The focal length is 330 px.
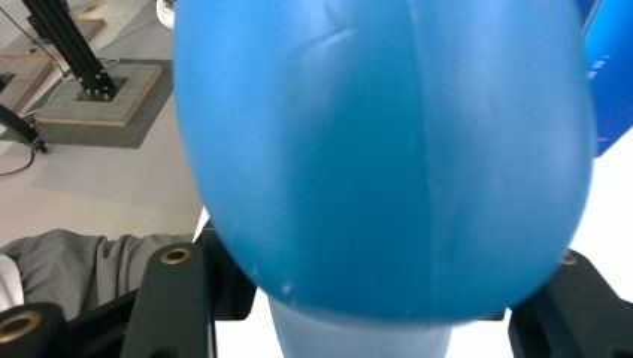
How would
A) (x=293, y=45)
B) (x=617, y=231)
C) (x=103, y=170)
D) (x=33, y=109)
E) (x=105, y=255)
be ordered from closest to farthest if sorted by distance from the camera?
1. (x=293, y=45)
2. (x=617, y=231)
3. (x=105, y=255)
4. (x=103, y=170)
5. (x=33, y=109)

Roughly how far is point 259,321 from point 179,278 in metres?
0.192

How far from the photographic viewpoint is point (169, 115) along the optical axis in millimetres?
1386

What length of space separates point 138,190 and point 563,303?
1283 millimetres

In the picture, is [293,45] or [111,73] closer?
[293,45]

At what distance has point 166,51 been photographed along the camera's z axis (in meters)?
1.671

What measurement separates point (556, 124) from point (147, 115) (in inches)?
61.46

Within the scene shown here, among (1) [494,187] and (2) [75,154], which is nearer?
(1) [494,187]

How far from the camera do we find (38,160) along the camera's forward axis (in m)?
1.256

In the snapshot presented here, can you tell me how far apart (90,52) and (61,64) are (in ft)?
1.430

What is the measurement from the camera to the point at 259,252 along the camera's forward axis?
0.058 m

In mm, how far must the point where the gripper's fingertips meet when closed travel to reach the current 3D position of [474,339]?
186

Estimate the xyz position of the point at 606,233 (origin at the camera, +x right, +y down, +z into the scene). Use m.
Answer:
(0.246, 0.046, 0.272)

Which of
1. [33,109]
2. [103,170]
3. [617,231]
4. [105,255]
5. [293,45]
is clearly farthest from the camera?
[33,109]

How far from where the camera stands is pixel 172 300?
6.1 cm

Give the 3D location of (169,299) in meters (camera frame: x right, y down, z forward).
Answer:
(-0.028, 0.023, 0.062)

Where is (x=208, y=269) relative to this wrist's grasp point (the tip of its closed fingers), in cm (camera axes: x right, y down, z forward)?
(-3.3, 1.4, -3.9)

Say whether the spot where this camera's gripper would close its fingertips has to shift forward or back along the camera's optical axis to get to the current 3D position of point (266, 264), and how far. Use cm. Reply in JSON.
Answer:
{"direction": "back", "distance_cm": 5.5}

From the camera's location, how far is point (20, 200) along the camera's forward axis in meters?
1.150

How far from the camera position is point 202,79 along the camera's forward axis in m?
0.054

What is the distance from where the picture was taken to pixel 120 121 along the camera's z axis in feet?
4.389

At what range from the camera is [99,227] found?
1066 mm

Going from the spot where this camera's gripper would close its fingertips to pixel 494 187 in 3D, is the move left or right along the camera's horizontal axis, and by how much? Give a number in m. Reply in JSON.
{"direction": "right", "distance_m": 0.020}

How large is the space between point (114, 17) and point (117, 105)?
91.4 cm

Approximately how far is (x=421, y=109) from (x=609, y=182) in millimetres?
368

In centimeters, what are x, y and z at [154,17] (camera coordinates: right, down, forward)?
(-95.9, -96.1, 191.5)

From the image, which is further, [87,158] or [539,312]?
[87,158]
